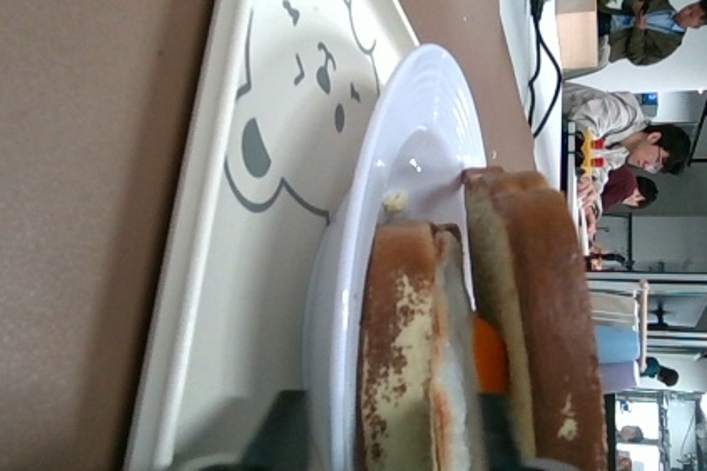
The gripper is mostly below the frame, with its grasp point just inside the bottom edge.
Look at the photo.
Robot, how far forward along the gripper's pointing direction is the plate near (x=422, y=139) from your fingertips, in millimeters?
Still 94 mm.
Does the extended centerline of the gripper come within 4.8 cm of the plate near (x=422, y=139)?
No.
